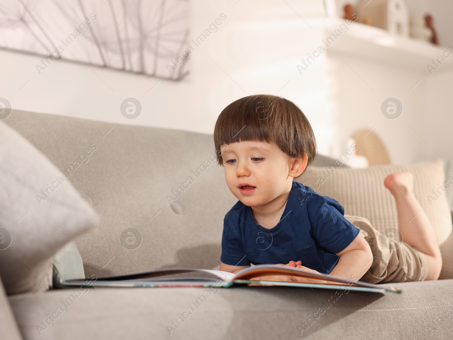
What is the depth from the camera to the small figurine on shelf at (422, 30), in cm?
345.5
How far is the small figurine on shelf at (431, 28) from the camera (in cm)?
364.8
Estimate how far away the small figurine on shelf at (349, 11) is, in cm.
309.4
